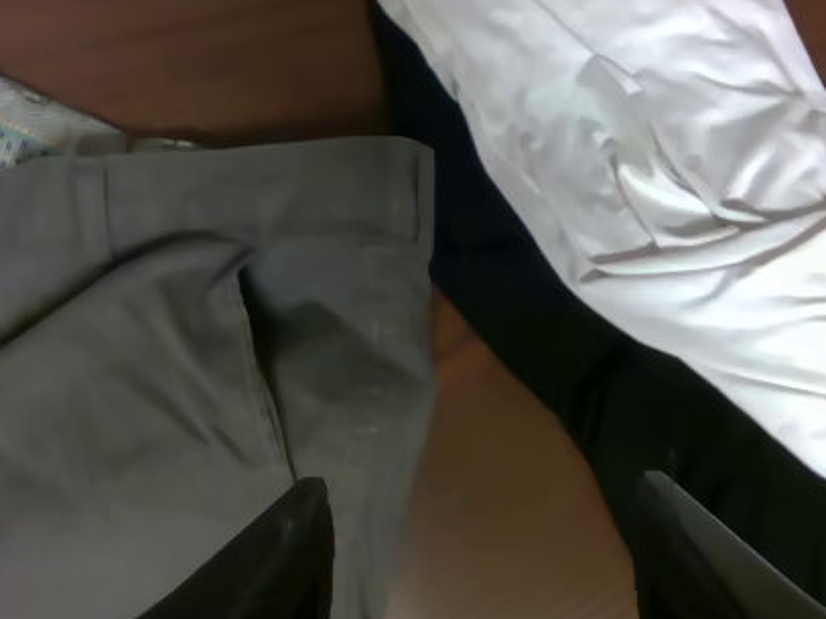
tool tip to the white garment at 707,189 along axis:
263 millimeters
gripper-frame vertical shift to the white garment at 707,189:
down 25 millimeters
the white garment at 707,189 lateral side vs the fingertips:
right
